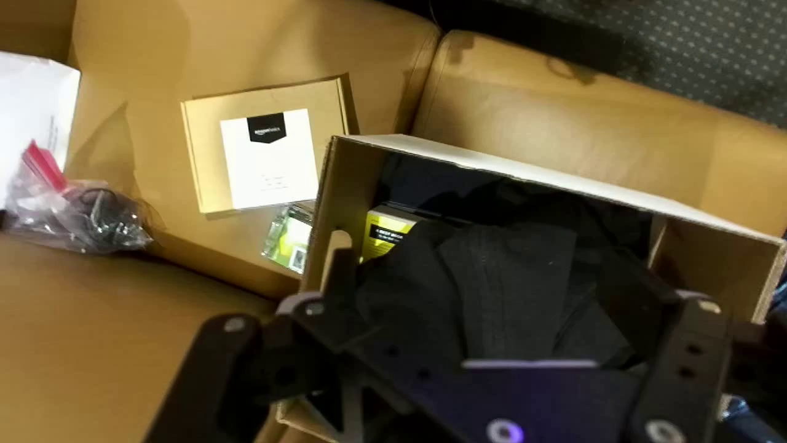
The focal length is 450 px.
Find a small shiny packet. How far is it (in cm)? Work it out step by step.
Location: (289, 240)
Endpoints: (282, 266), (297, 203)
Apparent span = √((297 - 282)² + (266 - 203)²) = 65 px
Real span ≈ 9.8 cm
Distance = focal length × real span / apparent span = 450 × 9.8 / 65 = 67.8 cm
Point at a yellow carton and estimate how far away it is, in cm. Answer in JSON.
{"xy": [384, 234], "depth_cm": 61.6}
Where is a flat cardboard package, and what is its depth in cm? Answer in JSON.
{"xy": [264, 154], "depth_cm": 70.0}
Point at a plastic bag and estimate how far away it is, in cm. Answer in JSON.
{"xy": [93, 216], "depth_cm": 73.2}
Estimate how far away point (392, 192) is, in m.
0.647
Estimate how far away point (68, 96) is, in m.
0.761
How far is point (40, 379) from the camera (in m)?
0.486
